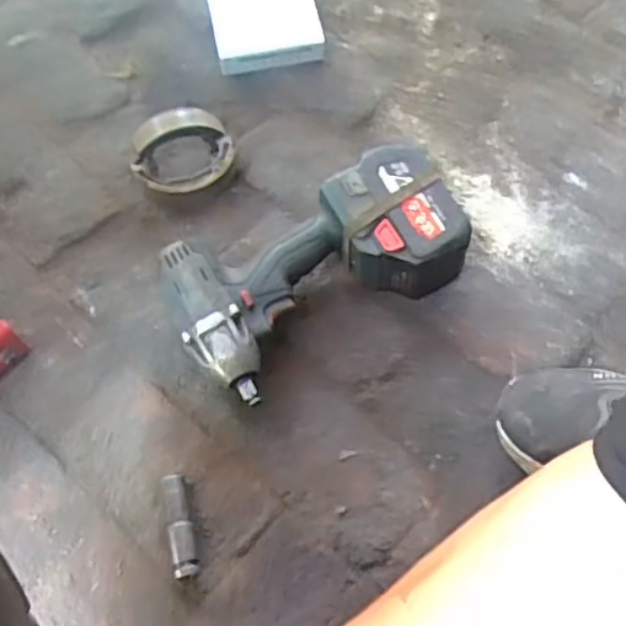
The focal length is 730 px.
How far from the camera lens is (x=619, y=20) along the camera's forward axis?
0.84 meters

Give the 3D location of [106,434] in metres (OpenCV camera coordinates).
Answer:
(-0.175, 0.104, 0.618)

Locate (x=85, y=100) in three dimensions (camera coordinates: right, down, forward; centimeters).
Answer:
(-24.0, -22.4, 78.8)

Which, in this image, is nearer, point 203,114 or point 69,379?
point 69,379

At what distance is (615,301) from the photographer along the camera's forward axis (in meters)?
0.67

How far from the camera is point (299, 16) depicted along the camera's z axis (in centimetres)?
81.6

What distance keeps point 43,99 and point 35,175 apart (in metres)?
0.10

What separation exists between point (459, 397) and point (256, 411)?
17.8 centimetres

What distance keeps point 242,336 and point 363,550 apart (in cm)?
20.0

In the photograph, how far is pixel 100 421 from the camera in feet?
2.06

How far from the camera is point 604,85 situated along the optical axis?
0.79 meters

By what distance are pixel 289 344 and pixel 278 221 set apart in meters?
0.14

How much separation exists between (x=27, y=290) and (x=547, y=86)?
582mm

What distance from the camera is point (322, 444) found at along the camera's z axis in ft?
2.00

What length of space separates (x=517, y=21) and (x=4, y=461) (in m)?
0.71

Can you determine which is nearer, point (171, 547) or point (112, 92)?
point (171, 547)

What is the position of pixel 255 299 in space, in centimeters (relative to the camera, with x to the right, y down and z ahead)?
(-4.9, -1.1, 62.0)

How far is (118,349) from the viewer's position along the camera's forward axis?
2.151ft

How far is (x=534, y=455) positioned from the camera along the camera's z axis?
1.856 ft

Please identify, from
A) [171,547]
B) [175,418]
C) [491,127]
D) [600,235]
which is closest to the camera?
[171,547]

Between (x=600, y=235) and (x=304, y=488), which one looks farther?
(x=600, y=235)

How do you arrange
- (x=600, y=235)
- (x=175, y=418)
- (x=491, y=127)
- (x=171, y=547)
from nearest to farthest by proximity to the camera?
(x=171, y=547) < (x=175, y=418) < (x=600, y=235) < (x=491, y=127)

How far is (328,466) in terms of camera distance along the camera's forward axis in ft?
1.97
